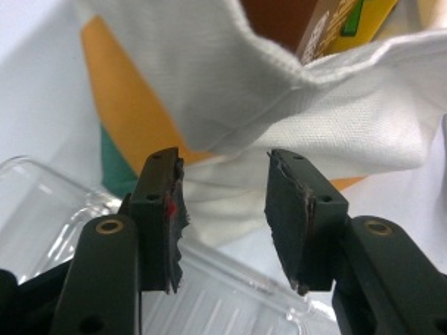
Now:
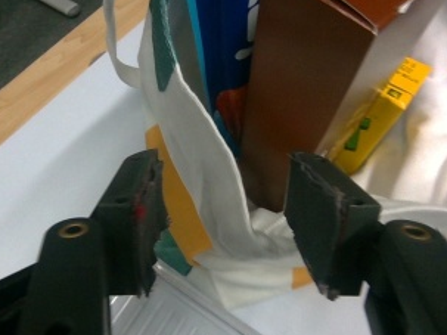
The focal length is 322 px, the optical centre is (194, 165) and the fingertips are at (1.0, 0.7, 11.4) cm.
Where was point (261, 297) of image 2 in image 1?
[248, 229]
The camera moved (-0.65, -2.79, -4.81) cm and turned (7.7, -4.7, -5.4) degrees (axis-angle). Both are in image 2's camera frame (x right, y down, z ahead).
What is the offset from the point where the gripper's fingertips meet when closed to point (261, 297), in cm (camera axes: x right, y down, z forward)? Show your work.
In image 1: (248, 229)
Lens distortion: small
Without the rotation = (248, 229) rotated by (-7.7, 4.7, 5.4) degrees = (269, 283)
Shift in y = 283 - 297 = -14 px
Pixels from centre = 283 - 165 = 118 px
Depth = (focal length * move down - pixels from centre * move ahead) / shift = (322 * (-2.79) - 118 * (-4.81)) / (-14) = (-898.38 - (-567.58)) / (-14) = -330.8 / (-14) = 23.6 cm
Right of the camera = (x - centre x) * depth / focal length = (261 - 194) * 23.6 / 322 = 4.9 cm
Down from the camera = (y - centre y) * depth / focal length = (297 - 165) * 23.6 / 322 = 9.7 cm
Offset = (right, down, depth) - fingertips = (4.9, 9.7, 23.6) - (1.0, 0.7, 11.4) = (3.9, 9.0, 12.2) cm
Would closing now pinch that exact spot? no
